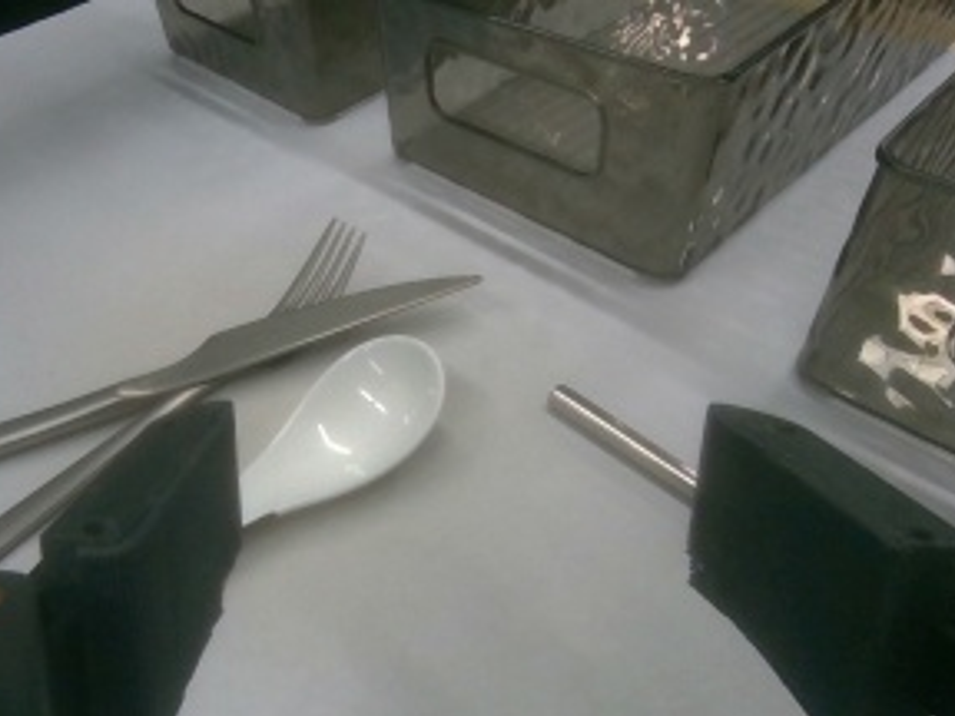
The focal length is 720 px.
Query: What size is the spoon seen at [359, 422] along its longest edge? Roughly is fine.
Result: Around 7 cm long.
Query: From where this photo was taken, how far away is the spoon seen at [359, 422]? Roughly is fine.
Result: Its depth is about 22 cm.
